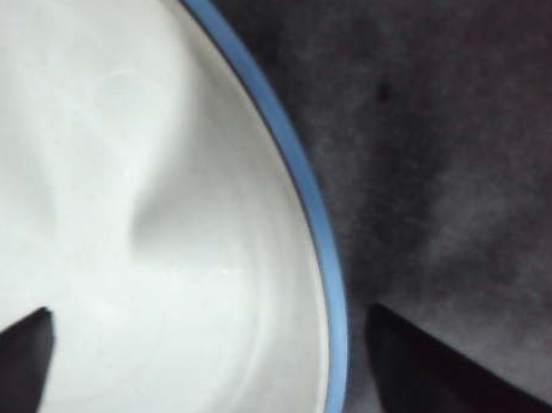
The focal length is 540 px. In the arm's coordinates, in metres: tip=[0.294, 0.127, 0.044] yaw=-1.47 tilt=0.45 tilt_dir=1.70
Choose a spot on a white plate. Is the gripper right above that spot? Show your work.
White plate: pixel (39, 135)
Where the gripper would land: (225, 307)
Error right in the image: about -0.050 m
Error up in the image: about 0.036 m
Image right, in the arm's axes = (cos(yaw), sin(yaw)) = (cos(-1.47), sin(-1.47)) = (0.101, -0.995)
Image up, in the arm's axes = (-sin(yaw), cos(yaw)) = (0.995, 0.101)
Move = error right * image right + error up * image up = -0.050 * (0.101, -0.995) + 0.036 * (0.995, 0.101) = (0.031, 0.053) m
Target = tip + move = (0.294, 0.127) + (0.031, 0.053) = (0.325, 0.180) m
Length of the move = sqrt(0.031^2 + 0.053^2) = 0.061 m
Lined up (within 0.02 m)? 0.061 >= 0.02, so no
